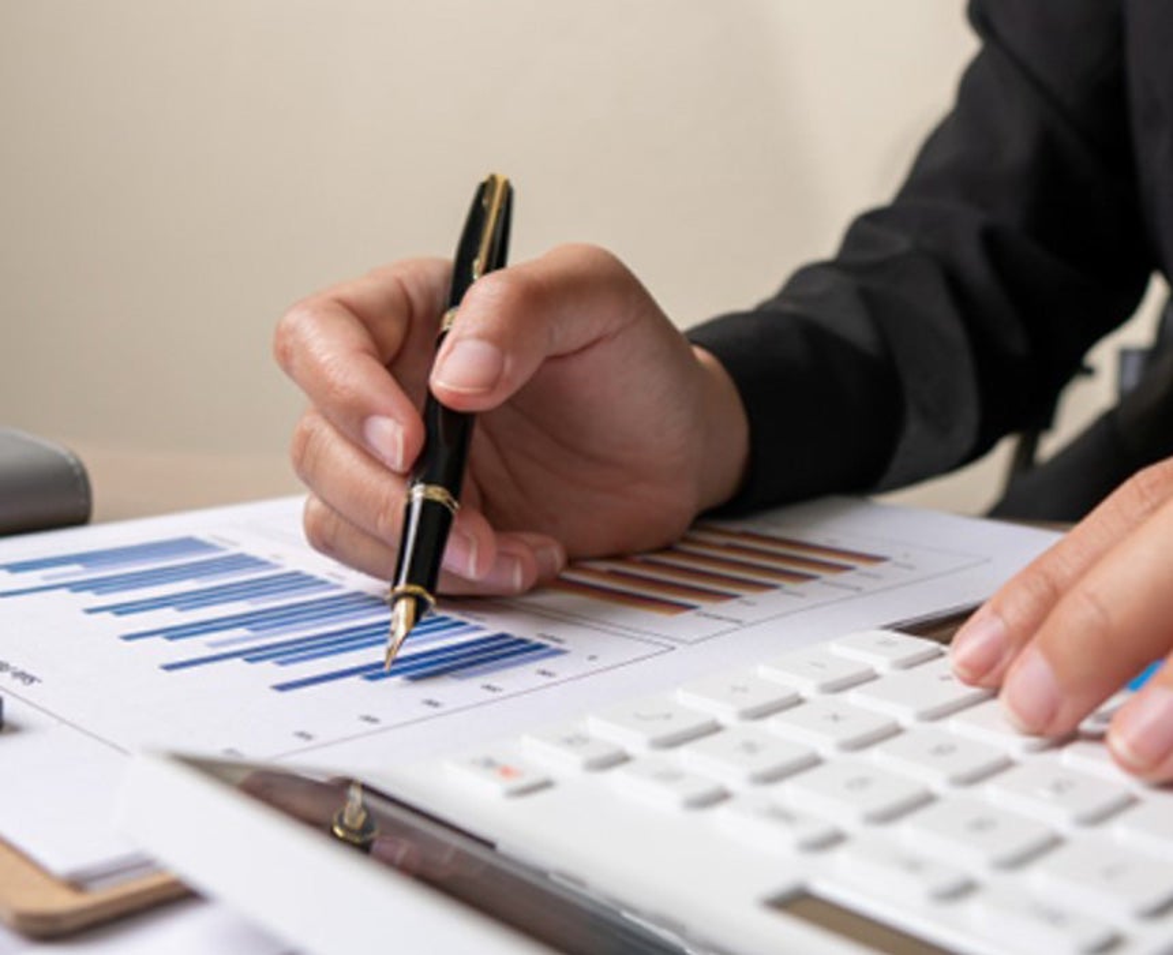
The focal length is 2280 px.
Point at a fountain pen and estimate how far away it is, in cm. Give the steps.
Pixel: (446, 427)
Edges: (389, 665), (495, 178)
Size in pixels = √((495 - 389)² + (665 - 178)²) = 498 px
Actual size ≈ 12.0 cm
Depth = focal length · actual size / size in pixels = 2280 · 12.0 / 498 = 54.9 cm
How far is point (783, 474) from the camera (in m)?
0.68
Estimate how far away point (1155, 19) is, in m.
0.80
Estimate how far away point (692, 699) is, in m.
0.43
